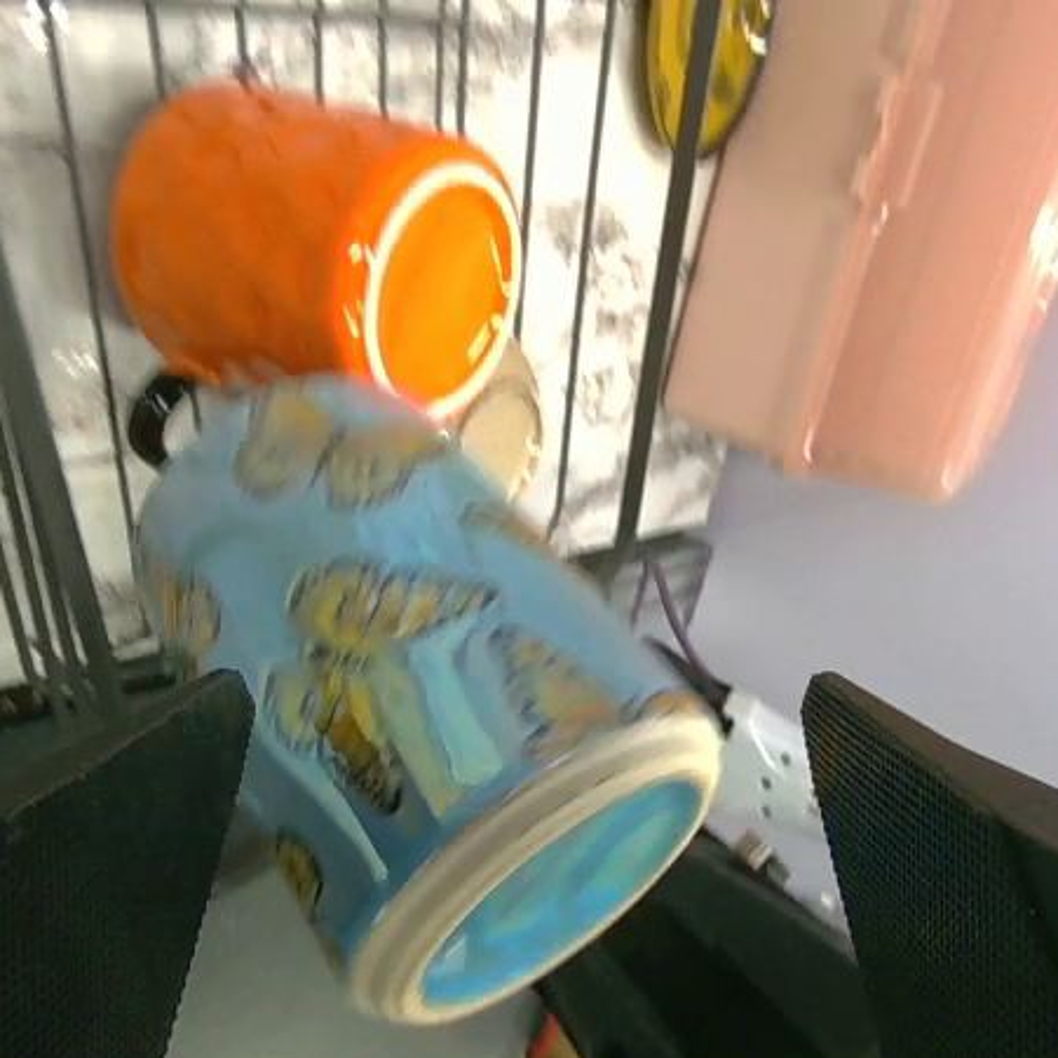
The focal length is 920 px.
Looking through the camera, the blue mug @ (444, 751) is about 6 in away.
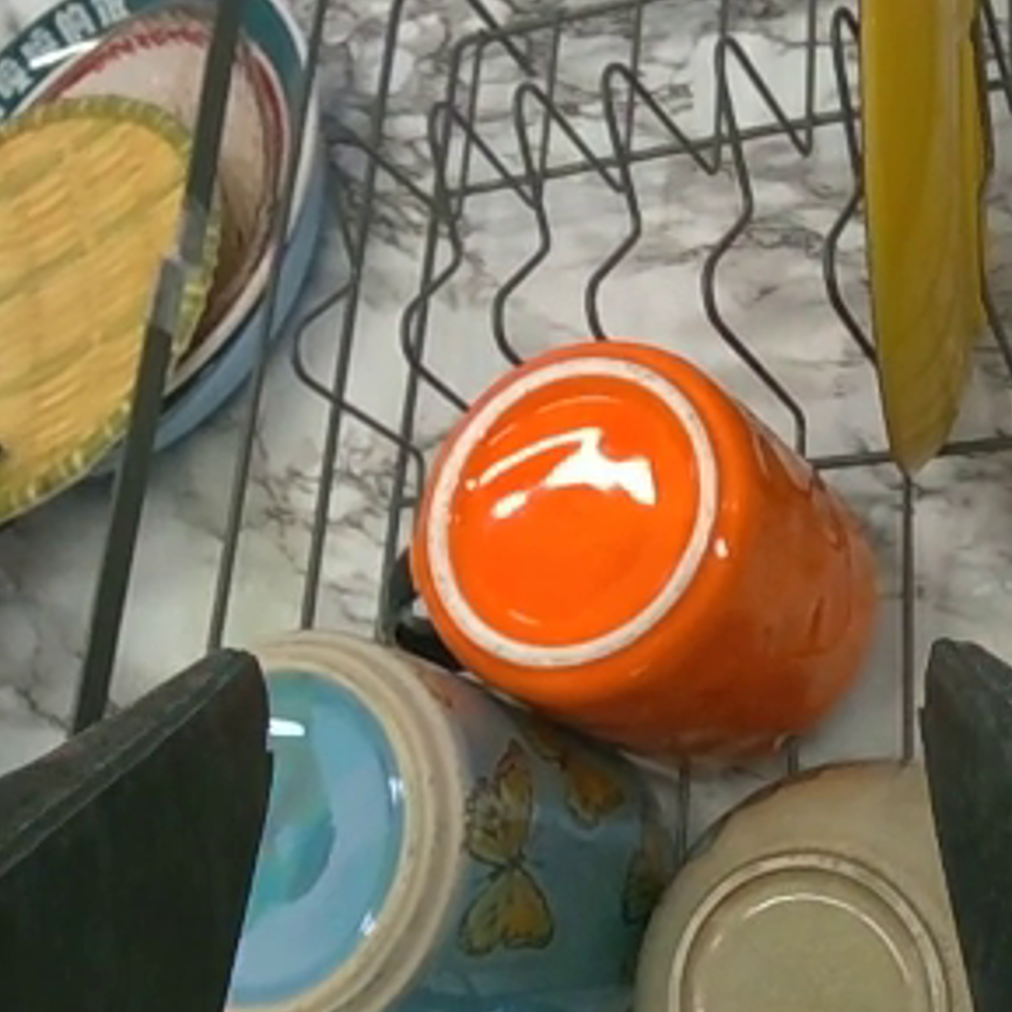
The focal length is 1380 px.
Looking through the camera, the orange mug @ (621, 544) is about 11 in away.
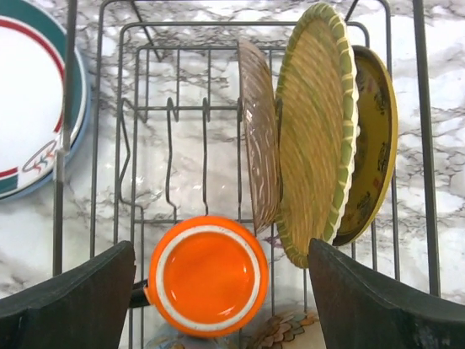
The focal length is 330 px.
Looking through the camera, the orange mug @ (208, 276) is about 9 in away.
